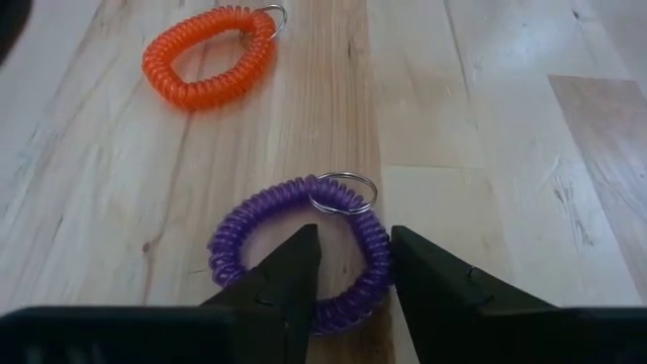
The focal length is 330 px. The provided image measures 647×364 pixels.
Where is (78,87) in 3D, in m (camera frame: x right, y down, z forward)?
(-0.086, -0.034, 0.113)

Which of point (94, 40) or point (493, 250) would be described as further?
point (94, 40)

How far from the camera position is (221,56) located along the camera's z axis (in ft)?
0.411

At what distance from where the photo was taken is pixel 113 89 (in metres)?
0.114

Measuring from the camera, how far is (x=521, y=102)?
4.90 inches

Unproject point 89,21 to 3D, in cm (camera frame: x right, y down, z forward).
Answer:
(-9.1, -6.3, 12.5)

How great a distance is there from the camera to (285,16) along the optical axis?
5.26 inches

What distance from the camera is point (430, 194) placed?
4.20 inches

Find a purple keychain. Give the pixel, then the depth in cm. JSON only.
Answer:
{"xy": [376, 252], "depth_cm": 9.2}

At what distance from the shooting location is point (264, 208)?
0.097 metres

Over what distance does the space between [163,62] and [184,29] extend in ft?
0.050

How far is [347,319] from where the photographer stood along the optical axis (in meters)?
0.085

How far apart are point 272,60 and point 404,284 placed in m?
0.093

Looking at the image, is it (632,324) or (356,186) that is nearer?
(632,324)

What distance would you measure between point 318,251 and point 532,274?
0.065 meters

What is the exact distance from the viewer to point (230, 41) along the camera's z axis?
12.8 cm

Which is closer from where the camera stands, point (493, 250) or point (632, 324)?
point (632, 324)

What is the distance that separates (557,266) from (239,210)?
9.9cm
